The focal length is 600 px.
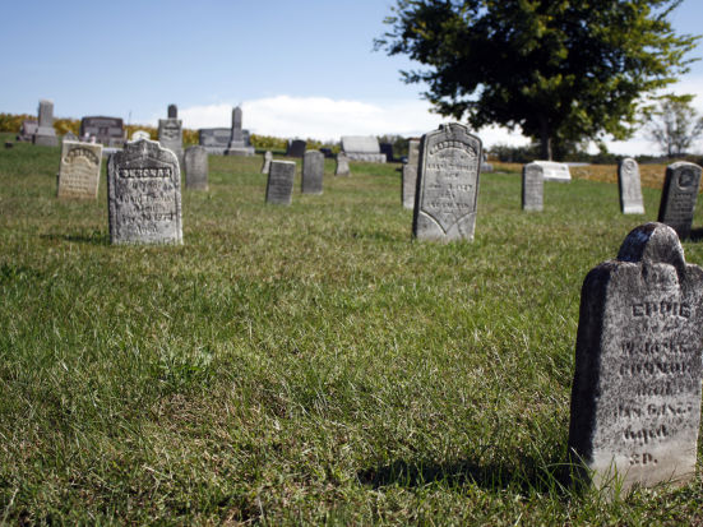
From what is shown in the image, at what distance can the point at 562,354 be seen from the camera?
3.50m

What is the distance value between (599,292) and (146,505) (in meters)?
1.75

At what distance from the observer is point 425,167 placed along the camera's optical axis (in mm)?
8053

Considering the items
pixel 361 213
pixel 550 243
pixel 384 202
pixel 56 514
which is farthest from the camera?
pixel 384 202

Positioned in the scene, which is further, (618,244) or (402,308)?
(618,244)

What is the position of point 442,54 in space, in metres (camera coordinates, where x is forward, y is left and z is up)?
(33.13, -5.03, 11.61)

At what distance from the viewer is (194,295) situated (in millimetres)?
4660

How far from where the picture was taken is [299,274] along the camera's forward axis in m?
5.65

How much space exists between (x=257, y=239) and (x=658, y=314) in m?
6.13

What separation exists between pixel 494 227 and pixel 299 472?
8157mm

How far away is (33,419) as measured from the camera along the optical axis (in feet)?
8.77

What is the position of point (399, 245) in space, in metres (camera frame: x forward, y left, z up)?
(7.54, -0.61, 0.23)

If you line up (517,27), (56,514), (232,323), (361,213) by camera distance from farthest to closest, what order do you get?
(517,27), (361,213), (232,323), (56,514)

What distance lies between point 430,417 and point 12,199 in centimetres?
1144

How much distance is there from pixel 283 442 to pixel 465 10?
113 feet

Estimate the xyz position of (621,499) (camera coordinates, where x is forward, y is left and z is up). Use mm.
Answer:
(2211, -1007, -879)

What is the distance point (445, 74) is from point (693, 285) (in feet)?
110

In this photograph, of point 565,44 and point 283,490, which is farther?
point 565,44

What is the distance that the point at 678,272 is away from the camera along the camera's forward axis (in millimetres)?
2187

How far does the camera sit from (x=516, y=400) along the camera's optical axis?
9.81ft

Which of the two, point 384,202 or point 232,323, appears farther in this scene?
point 384,202

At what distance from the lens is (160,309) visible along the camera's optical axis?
167 inches

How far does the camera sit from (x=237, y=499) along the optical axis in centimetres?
219
